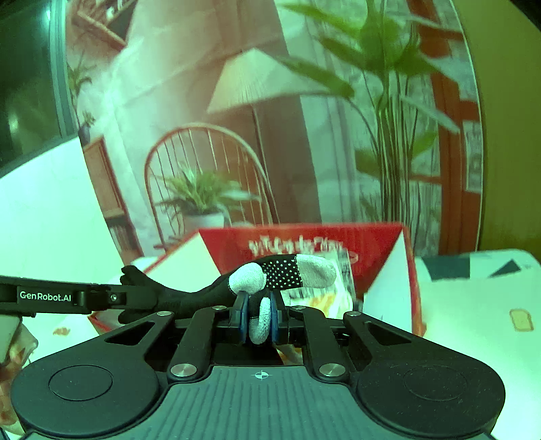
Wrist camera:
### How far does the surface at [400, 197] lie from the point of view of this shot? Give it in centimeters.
approx. 47.0 cm

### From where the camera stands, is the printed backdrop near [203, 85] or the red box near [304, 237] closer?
the red box

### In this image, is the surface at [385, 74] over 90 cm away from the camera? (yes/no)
no

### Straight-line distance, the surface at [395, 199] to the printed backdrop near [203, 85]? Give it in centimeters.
approx. 50.6 cm

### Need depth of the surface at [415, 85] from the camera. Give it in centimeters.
approx. 35.1 cm

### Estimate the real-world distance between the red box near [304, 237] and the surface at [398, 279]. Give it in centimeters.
approx. 13.6 cm

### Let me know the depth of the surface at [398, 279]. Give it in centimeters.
approx. 20.6 cm

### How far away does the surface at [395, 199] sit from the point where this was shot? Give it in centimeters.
approx. 47.7 cm

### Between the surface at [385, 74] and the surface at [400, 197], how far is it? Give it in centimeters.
approx. 25.7 cm

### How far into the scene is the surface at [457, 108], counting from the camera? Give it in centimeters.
approx. 33.0 cm

